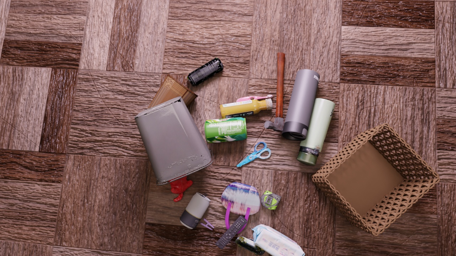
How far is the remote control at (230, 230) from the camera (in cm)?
110.6
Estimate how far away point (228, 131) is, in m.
1.12
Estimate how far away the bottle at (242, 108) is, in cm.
117.9
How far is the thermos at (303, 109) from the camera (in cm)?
113.0
